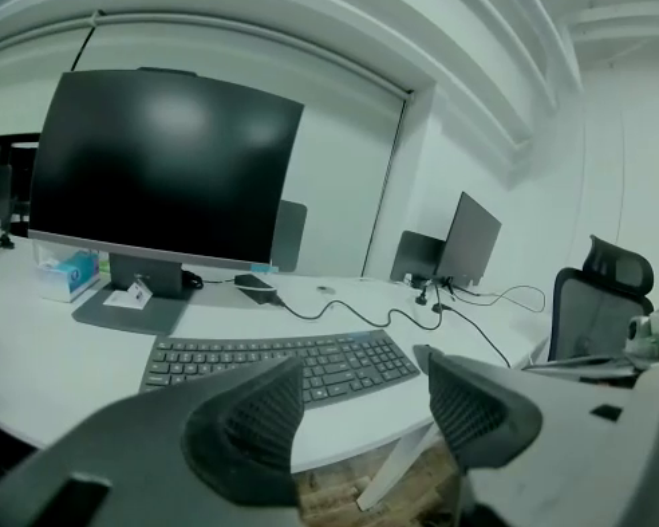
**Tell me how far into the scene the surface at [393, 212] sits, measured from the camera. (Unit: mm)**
939 mm

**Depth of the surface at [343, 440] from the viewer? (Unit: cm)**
19.8 cm

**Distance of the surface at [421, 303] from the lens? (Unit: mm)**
606 mm

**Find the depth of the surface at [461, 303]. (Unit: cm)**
76.9 cm

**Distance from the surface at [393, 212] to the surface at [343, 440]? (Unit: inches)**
36.4 in

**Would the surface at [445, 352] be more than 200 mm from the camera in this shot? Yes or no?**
yes

